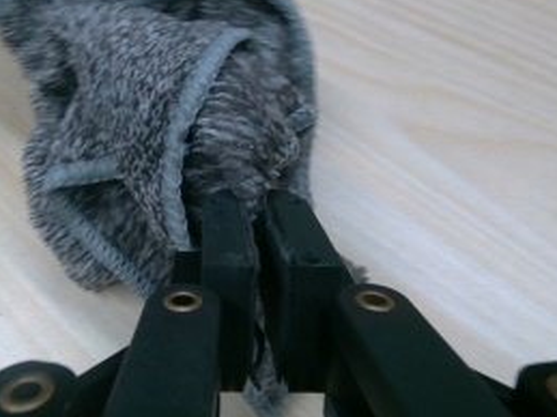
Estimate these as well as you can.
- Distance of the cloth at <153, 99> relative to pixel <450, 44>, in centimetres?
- 15.6 cm
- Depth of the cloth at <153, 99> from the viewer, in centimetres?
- 9.2 cm
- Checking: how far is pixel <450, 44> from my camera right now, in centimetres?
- 20.5 cm
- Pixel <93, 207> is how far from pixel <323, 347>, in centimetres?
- 7.5 cm
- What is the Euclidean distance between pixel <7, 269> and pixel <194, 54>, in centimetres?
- 11.0 cm
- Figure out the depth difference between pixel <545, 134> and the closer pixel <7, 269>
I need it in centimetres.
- 3.5 cm
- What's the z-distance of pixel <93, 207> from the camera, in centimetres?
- 12.2 cm
